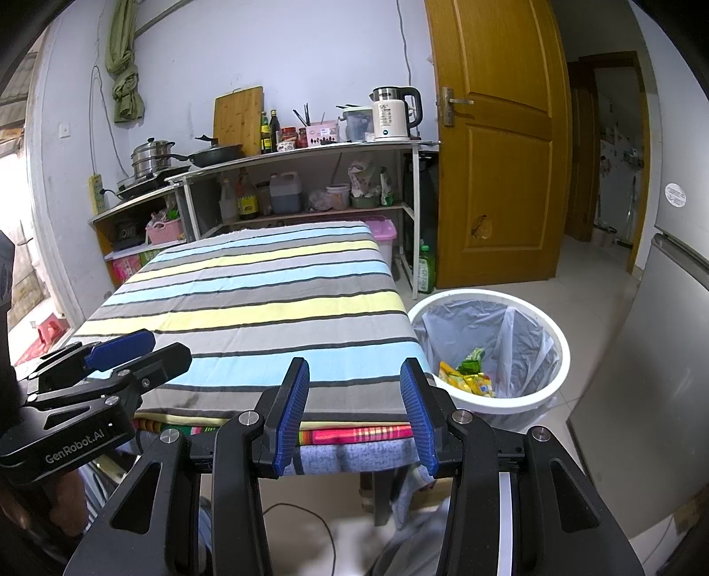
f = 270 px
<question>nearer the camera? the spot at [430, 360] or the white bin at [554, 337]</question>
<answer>The white bin at [554, 337]</answer>
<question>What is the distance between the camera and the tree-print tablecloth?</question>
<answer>I can't see the tree-print tablecloth here.</answer>
